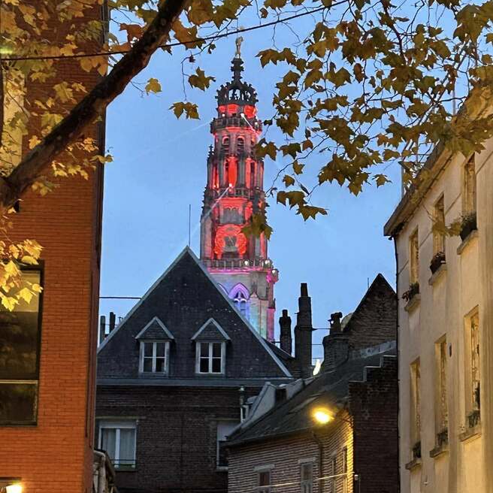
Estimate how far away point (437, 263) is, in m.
22.203
